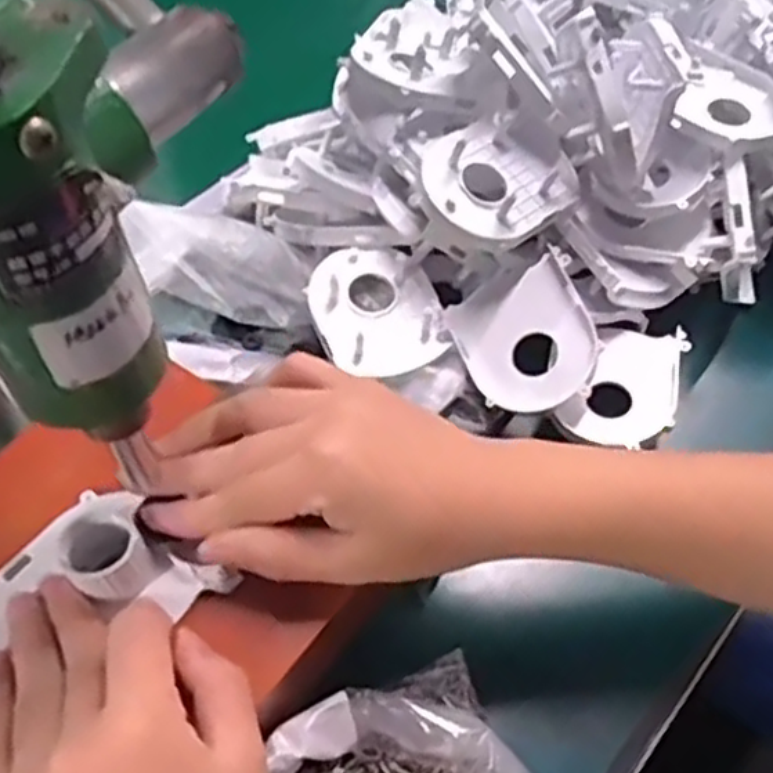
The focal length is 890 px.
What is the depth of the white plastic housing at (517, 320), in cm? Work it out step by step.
Edge pixels: (492, 276), (564, 402)
True span: about 7.4 cm
Span in the image = sqrt((564 - 492)^2 + (402 - 276)^2) = 145 px
Distance = focal length * true span / span in the image = 890 * 7.4 / 145 = 45.4 cm
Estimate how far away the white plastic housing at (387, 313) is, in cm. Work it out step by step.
Edge pixels: (308, 309), (442, 310)
True span: about 7.0 cm
Span in the image = sqrt((442 - 308)^2 + (310 - 309)^2) = 134 px
Distance = focal length * true span / span in the image = 890 * 7.0 / 134 = 46.5 cm
